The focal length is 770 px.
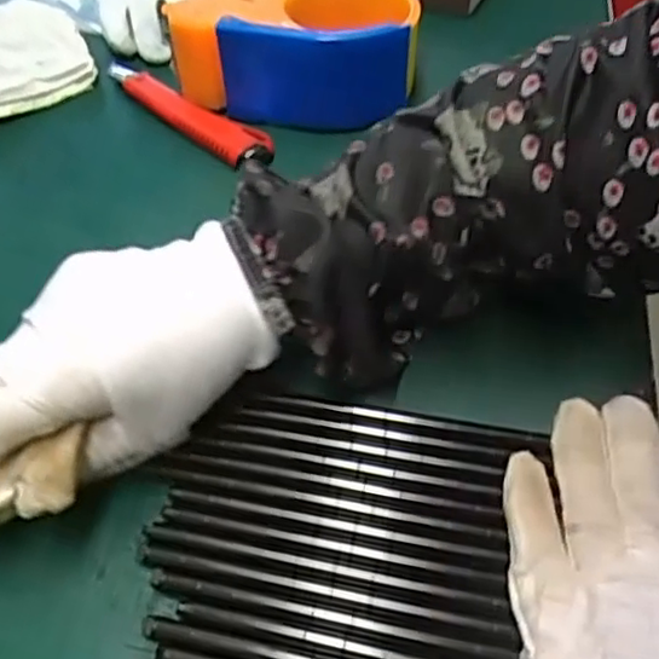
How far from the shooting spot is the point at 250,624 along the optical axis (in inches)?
10.92

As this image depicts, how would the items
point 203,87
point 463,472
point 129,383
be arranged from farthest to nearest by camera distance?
point 203,87 → point 463,472 → point 129,383

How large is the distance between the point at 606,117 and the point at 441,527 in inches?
6.23

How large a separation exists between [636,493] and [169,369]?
6.63 inches

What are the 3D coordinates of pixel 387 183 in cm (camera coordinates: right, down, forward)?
(2.2, -5.5, 28.6)

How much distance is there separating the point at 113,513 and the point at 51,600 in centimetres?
3.7

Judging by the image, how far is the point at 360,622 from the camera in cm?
27.7

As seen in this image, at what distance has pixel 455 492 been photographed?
0.30 m

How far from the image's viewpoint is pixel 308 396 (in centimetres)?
32.6

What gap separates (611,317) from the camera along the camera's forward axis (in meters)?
0.33

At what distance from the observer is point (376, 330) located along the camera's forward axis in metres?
0.30

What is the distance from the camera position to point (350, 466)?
0.31 metres

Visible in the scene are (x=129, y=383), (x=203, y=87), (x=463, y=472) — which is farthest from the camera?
(x=203, y=87)

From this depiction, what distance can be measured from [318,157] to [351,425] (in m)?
0.17

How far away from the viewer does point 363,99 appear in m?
0.43

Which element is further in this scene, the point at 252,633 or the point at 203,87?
the point at 203,87

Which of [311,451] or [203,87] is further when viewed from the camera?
[203,87]

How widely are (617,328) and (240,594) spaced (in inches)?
7.35

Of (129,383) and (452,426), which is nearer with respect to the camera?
(129,383)

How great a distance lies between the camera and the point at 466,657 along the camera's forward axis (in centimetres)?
26.9

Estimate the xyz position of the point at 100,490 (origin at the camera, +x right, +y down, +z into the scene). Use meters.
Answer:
(-0.091, 0.063, 0.312)

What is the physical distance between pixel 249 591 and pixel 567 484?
0.12 metres

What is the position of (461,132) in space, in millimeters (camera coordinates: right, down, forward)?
(48, -73, 280)
